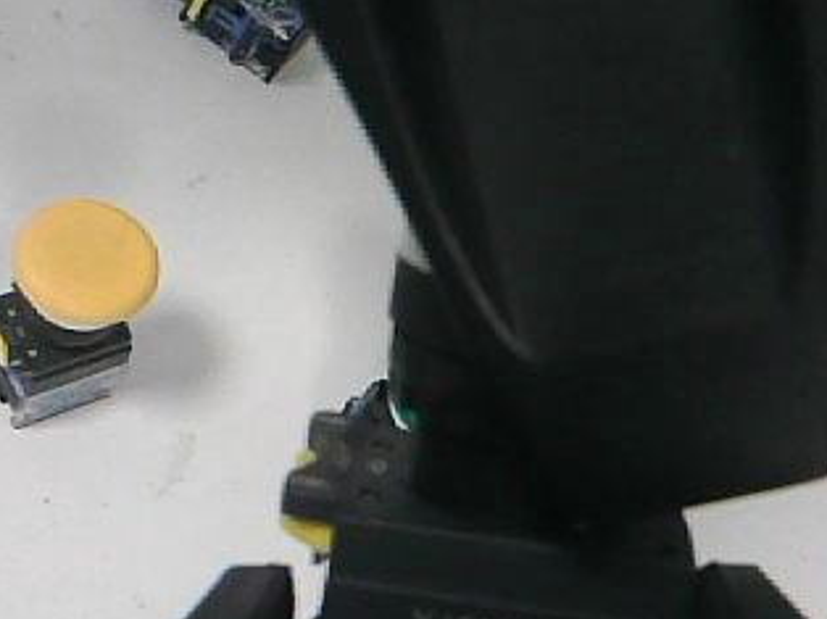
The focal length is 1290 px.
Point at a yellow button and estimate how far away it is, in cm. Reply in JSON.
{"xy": [88, 264], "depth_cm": 35.2}
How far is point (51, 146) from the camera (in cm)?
45.2
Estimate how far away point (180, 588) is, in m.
0.41
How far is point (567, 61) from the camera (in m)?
0.08
